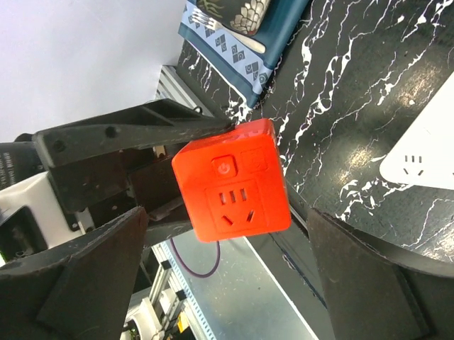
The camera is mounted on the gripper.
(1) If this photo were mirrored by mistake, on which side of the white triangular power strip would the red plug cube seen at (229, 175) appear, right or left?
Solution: right
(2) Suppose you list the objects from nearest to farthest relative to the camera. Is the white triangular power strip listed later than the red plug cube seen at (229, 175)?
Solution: yes
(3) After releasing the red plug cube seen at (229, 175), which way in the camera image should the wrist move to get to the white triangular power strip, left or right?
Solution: right
